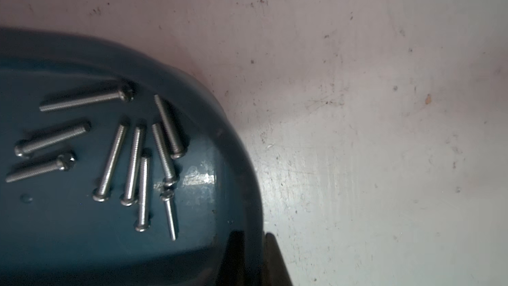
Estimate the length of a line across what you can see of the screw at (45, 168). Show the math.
Actual size ≈ 3.7 cm
Edges: (9, 182), (75, 158)
Apparent size = √((75 − 9)² + (182 − 158)²) = 70 px
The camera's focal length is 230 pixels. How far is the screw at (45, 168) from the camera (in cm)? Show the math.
Depth = focal length × actual size / apparent size = 230 × 3.7 / 70 = 12.2 cm
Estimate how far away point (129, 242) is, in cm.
13.6
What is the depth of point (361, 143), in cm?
14.5
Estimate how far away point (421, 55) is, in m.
0.14
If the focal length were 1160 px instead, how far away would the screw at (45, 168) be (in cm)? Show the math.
Depth = focal length × actual size / apparent size = 1160 × 3.7 / 70 = 61.3 cm
